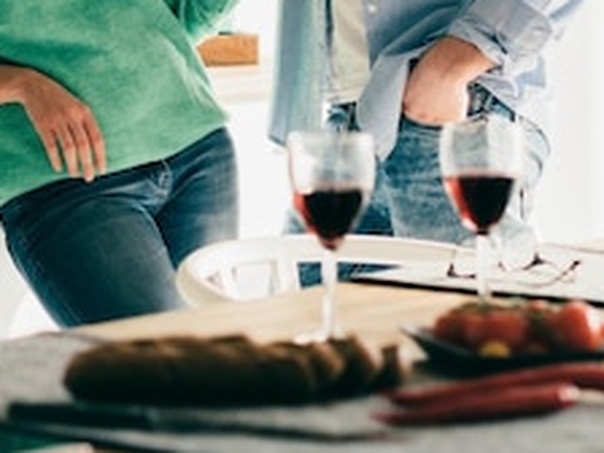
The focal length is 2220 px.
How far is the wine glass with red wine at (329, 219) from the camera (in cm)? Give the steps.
Opposite edges: (332, 130), (332, 338)
Real size: about 16.2 cm
Size in pixels = 338 - 130 = 208 px
Distance = focal length * real size / size in pixels = 2220 * 16.2 / 208 = 172.9 cm
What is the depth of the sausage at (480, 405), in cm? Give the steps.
Opposite edges: (381, 417), (578, 396)
Real size: about 13.4 cm
Size in pixels = sqrt((578 - 381)^2 + (417 - 396)^2) = 198 px
Distance = focal length * real size / size in pixels = 2220 * 13.4 / 198 = 150.2 cm
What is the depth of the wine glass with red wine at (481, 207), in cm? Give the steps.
Opposite edges: (482, 115), (482, 297)
Real size: about 14.9 cm
Size in pixels = 297 - 115 = 182 px
Distance = focal length * real size / size in pixels = 2220 * 14.9 / 182 = 181.7 cm
